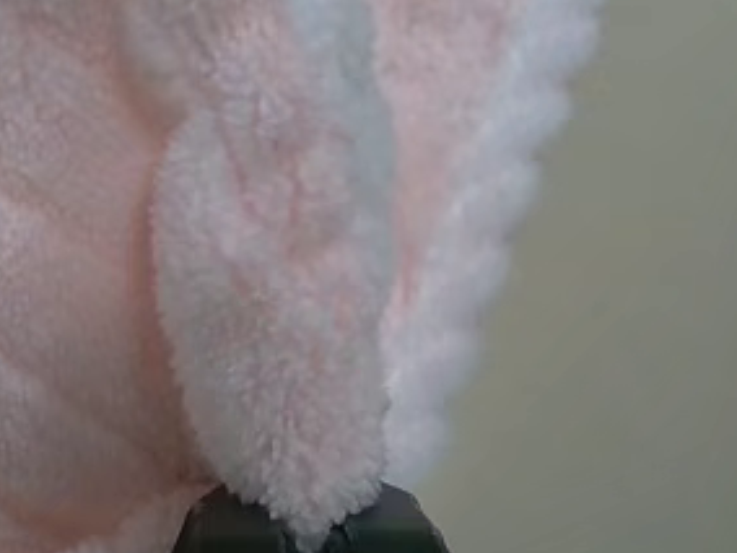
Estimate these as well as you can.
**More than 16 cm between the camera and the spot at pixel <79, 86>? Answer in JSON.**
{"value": false}

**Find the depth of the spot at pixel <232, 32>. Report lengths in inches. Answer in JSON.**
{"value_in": 3.3}

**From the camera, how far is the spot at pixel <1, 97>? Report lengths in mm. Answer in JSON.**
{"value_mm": 86}

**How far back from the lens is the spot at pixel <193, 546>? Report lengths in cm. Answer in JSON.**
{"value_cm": 7.0}

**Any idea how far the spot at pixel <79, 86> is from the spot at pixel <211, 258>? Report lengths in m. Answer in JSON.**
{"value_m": 0.020}

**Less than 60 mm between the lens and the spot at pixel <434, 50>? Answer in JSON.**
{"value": false}

